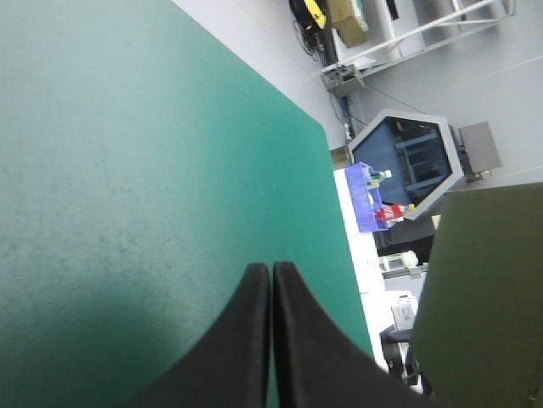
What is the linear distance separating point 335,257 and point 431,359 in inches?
14.52

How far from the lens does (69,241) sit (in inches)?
12.23

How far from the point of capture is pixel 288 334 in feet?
0.272

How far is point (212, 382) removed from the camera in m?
0.064

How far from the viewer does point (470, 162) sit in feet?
15.692

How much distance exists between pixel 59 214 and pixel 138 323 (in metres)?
0.109

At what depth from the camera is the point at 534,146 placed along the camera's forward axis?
464.7 cm

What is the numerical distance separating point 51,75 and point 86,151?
0.064 m

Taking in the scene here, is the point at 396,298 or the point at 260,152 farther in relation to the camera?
the point at 396,298

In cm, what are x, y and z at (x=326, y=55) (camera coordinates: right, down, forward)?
(68.7, -150.7, 497.6)

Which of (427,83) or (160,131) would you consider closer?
(160,131)

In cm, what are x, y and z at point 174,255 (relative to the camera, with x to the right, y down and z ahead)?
(-9.0, 7.0, 40.5)

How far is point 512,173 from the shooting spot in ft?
15.403

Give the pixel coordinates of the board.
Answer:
[489, 297]

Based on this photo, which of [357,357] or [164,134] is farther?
[164,134]

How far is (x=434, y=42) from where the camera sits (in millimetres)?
5169

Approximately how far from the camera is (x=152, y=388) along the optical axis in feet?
0.206

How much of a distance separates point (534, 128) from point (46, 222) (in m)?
5.401
